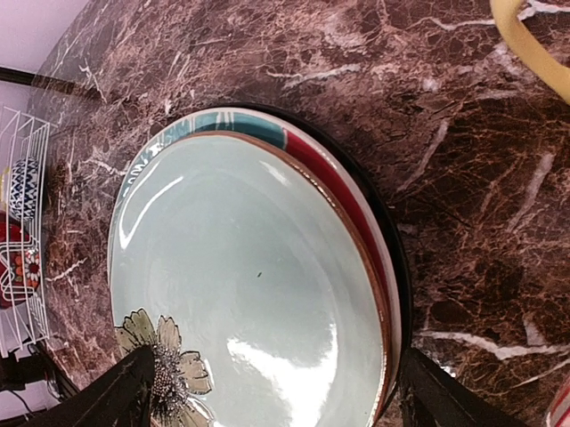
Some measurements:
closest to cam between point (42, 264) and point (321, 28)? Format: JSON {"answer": "point (321, 28)"}
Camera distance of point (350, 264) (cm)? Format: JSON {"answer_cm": 10.3}
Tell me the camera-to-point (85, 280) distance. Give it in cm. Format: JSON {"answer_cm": 32.7}
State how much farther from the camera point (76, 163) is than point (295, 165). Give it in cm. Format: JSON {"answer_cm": 23.1}
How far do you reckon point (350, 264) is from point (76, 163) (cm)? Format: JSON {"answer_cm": 39.0}
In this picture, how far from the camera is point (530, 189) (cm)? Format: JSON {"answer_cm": 10.2}
